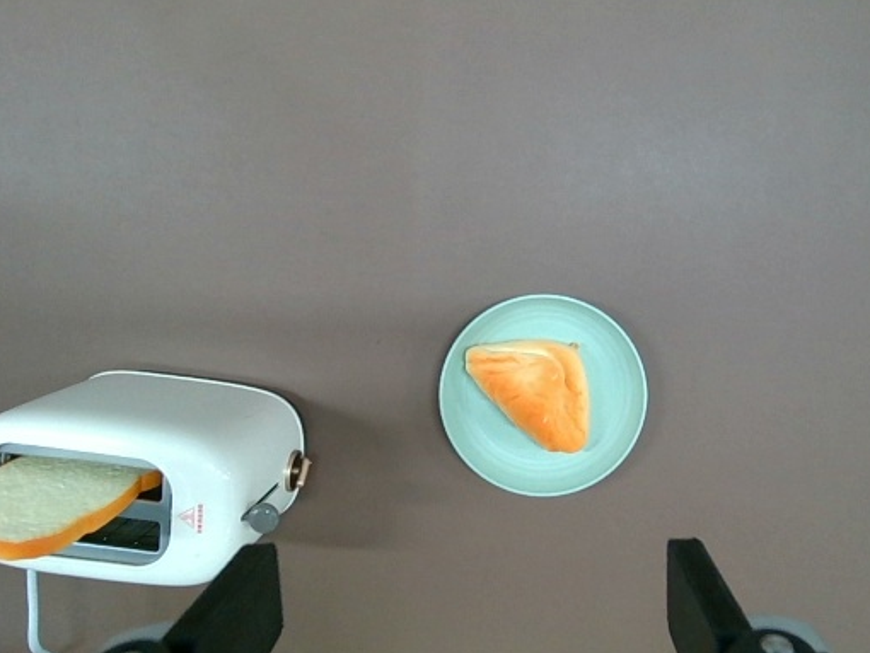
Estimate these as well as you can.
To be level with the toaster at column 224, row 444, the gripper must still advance 35.5 centimeters.
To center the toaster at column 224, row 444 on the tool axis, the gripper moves 22.8 centimeters to the left and 10.0 centimeters down.
